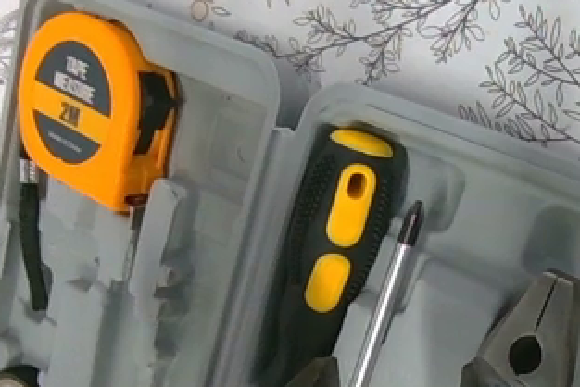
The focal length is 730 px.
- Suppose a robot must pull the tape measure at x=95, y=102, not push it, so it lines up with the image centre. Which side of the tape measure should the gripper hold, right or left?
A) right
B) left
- A)
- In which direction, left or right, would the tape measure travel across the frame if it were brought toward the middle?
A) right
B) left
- A)
